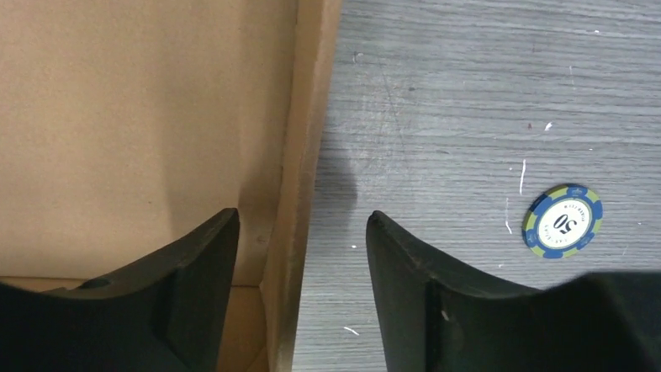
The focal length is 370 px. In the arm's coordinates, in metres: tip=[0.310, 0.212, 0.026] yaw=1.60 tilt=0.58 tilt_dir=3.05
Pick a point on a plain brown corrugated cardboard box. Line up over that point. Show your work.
Plain brown corrugated cardboard box: pixel (142, 73)
Where the gripper would land: (300, 218)
Offset right in the picture ≈ -0.059 m
Offset up in the picture ≈ 0.058 m
Picture right, in the arm's axes = (cos(yaw), sin(yaw)) = (cos(1.60), sin(1.60)) = (-0.029, 1.000)
Picture up, in the arm's axes = (-sin(yaw), cos(yaw)) = (-1.000, -0.029)
Move = offset right × picture right + offset up × picture up = -0.059 × (-0.029, 1.000) + 0.058 × (-1.000, -0.029) = (-0.056, -0.061) m
Goal = tip + move = (0.310, 0.212) + (-0.056, -0.061) = (0.254, 0.151) m
Distance to move = √((-0.056)² + (-0.061)²) = 0.083 m
Lined up before the move (within 0.02 m)? 0.083 ≥ 0.02, so no
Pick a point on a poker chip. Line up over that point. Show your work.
Poker chip: pixel (563, 218)
Where the gripper would land: (300, 218)
Offset right in the picture ≈ 0.132 m
Offset up in the picture ≈ -0.013 m
Picture right, in the arm's axes = (cos(yaw), sin(yaw)) = (cos(1.60), sin(1.60)) = (-0.029, 1.000)
Picture up, in the arm's axes = (-sin(yaw), cos(yaw)) = (-1.000, -0.029)
Move = offset right × picture right + offset up × picture up = 0.132 × (-0.029, 1.000) + (-0.013) × (-1.000, -0.029) = (0.009, 0.132) m
Goal = tip + move = (0.310, 0.212) + (0.009, 0.132) = (0.319, 0.344) m
Distance to move = √(0.009² + 0.132²) = 0.132 m
Lined up before the move (within 0.02 m)? 0.132 ≥ 0.02, so no
